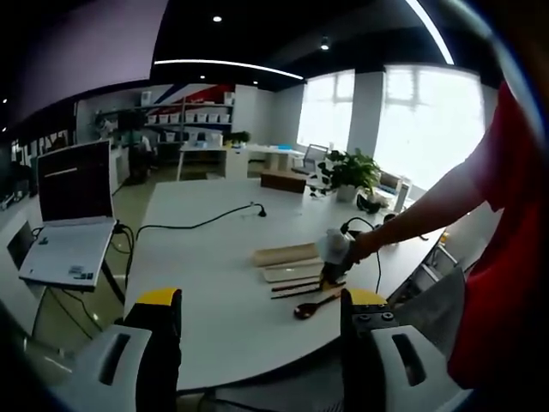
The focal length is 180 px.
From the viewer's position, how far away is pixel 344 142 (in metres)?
3.308

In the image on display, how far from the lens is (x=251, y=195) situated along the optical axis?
1058 mm

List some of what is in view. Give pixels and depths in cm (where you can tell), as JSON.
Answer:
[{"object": "spoon", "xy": [316, 305], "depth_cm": 39.4}, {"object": "black cable", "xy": [197, 225]}, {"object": "case", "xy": [287, 253], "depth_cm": 57.3}, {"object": "white table", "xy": [206, 292], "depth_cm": 40.1}, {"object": "potted plant", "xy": [352, 172], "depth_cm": 107.5}, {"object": "laptop", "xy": [73, 215]}]

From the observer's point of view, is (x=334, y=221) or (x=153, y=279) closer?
(x=153, y=279)

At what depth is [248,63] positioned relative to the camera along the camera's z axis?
3.382 meters

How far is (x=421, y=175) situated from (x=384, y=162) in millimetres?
728

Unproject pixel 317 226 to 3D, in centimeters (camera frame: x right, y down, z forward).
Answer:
(21.9, 8.3, 79.6)

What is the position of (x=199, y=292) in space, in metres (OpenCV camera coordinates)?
(-0.175, 0.212, 0.397)

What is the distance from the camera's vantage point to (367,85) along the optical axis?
2428 millimetres

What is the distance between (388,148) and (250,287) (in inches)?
118.79

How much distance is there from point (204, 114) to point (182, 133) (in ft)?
3.017

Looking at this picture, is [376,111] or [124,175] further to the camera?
[124,175]

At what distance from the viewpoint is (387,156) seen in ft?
7.959

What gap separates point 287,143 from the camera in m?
5.130

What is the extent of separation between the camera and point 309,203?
3.412 ft

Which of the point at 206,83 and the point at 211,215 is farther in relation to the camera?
the point at 206,83

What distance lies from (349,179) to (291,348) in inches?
41.29

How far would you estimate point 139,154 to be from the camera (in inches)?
140.14
